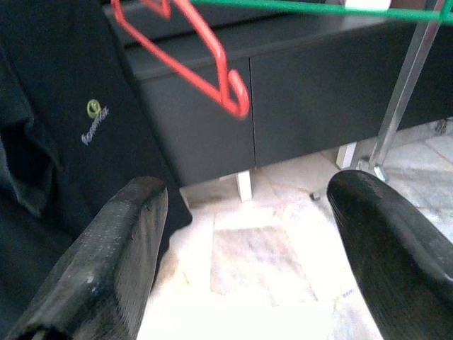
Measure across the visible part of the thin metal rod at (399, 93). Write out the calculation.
Physical size: about 3.0 cm
Endpoints: (393, 91), (409, 98)
Size in pixels = sqrt((409 - 393)^2 + (98 - 91)^2) = 17 px
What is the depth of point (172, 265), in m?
0.861
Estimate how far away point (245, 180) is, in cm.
92.0
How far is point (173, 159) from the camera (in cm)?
69.6
